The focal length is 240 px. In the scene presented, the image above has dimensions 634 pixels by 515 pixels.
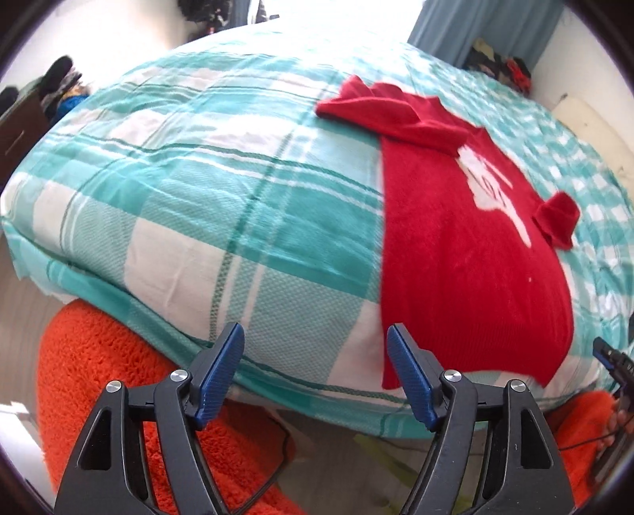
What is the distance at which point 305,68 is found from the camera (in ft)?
1.12

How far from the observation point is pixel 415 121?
26.7cm

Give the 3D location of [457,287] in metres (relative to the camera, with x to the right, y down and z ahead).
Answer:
(0.110, 0.019, 0.164)

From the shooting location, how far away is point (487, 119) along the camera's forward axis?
522mm

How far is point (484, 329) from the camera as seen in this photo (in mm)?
160

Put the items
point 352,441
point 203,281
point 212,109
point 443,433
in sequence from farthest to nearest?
point 352,441 > point 212,109 > point 203,281 > point 443,433

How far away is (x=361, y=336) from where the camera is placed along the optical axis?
0.15 meters

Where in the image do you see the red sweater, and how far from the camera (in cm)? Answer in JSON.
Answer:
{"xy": [468, 254], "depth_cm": 18.0}

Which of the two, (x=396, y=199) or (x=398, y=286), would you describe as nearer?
(x=398, y=286)

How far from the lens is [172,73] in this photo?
30.0 cm

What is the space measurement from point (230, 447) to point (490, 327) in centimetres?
22.0

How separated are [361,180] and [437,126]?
0.589ft

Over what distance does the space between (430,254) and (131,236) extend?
8.66 inches

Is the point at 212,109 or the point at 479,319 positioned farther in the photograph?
the point at 212,109

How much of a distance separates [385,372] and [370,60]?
69.3cm

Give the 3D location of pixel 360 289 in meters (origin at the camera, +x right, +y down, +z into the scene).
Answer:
(0.031, 0.018, 0.158)

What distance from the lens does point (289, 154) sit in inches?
7.96

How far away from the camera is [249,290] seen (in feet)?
0.48
